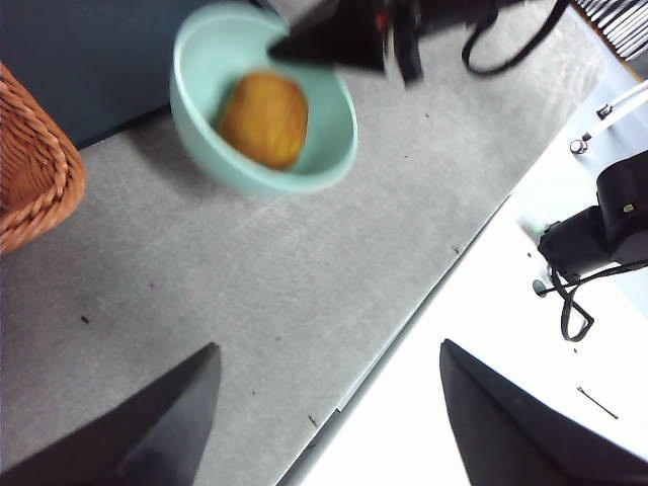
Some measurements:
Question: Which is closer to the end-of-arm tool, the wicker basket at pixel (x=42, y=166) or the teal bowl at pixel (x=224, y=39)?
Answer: The wicker basket

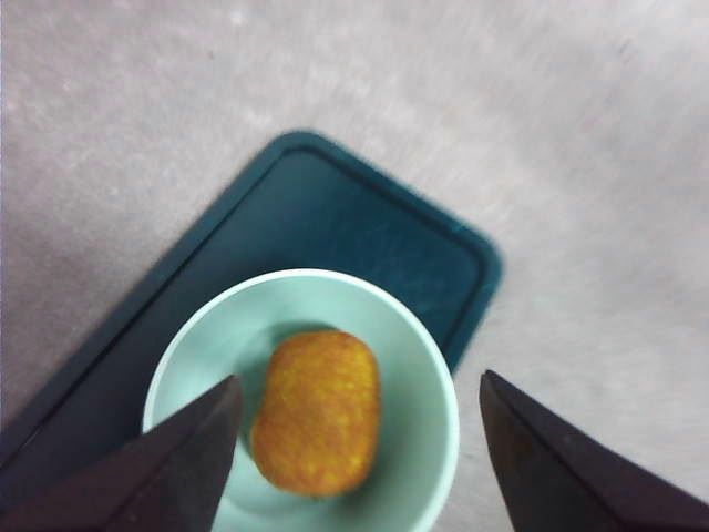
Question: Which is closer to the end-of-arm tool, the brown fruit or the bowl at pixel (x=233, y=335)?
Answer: The brown fruit

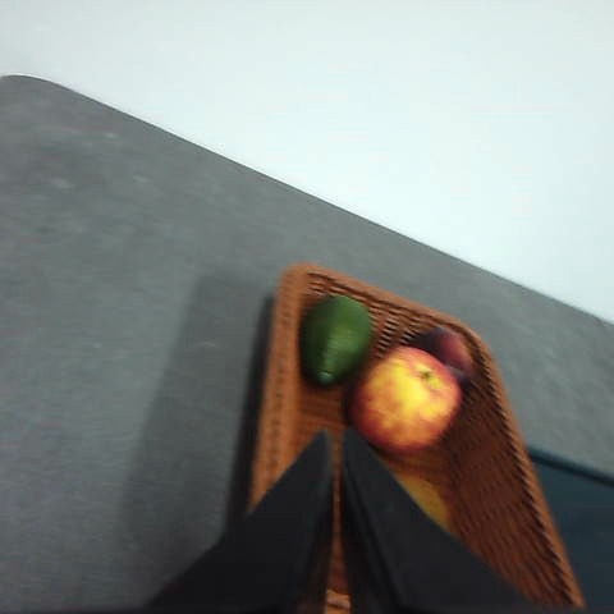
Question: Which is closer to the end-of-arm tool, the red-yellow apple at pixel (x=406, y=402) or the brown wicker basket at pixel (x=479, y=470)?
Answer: The red-yellow apple

